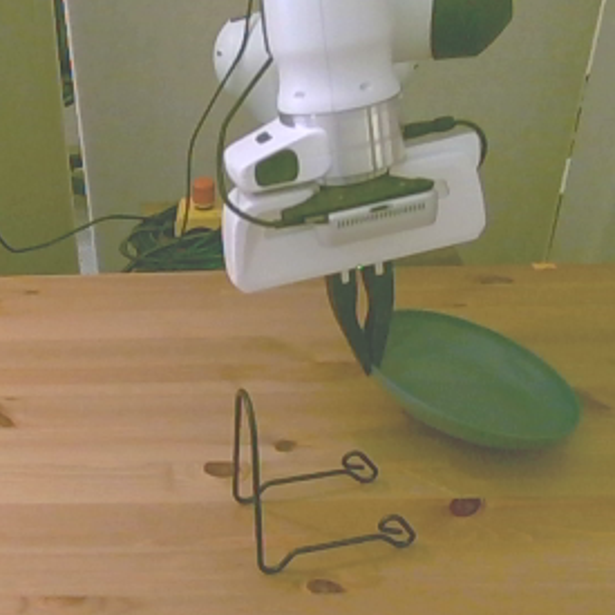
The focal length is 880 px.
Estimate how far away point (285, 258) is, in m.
0.654
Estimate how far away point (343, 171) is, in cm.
61.0
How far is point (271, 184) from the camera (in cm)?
61.5
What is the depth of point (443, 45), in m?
0.644
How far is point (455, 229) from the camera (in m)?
0.665
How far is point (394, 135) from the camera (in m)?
0.612
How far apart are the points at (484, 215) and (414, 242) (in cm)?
5.6
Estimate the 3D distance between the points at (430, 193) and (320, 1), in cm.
17.1
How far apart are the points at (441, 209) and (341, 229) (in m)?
0.078
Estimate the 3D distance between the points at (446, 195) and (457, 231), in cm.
3.0
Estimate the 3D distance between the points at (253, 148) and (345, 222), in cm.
8.7
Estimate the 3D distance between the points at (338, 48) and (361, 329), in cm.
22.3
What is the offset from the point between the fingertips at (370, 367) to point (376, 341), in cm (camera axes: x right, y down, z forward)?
0.1, -2.2, -2.2
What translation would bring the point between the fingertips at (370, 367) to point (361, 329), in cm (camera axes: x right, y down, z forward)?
-1.3, -3.1, -2.8
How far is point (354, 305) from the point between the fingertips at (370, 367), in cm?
6.6
